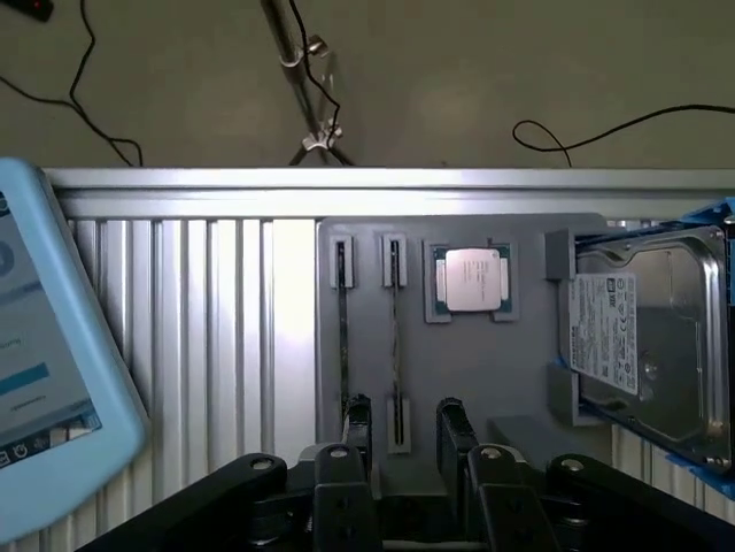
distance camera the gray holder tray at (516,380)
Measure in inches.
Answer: Around 12.6 inches
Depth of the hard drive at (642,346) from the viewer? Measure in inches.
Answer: Around 8.6 inches
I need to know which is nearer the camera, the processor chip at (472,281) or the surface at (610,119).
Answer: The processor chip at (472,281)
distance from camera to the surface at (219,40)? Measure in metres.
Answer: Around 1.168 metres
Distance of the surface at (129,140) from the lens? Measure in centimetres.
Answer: Around 115.4 centimetres
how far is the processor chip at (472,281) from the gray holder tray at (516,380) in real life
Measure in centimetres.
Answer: Around 7.9 centimetres
